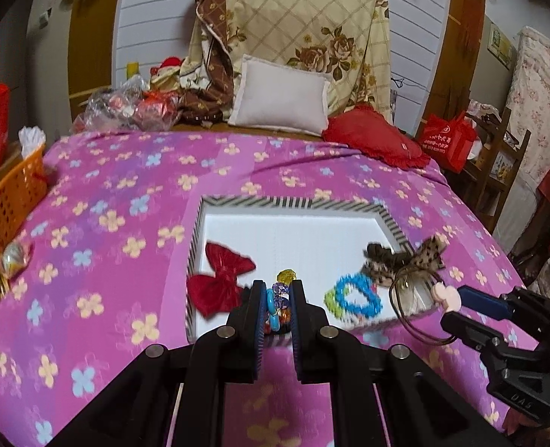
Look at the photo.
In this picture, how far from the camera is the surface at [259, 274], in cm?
Somewhere near 29.5 cm.

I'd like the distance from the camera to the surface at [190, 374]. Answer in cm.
Approximately 5.6 cm.

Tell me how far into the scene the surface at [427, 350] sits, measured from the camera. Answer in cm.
Somewhere near 22.6 cm.

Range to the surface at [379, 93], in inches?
That's 34.8 in.

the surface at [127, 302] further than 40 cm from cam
no

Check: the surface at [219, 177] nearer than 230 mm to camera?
no

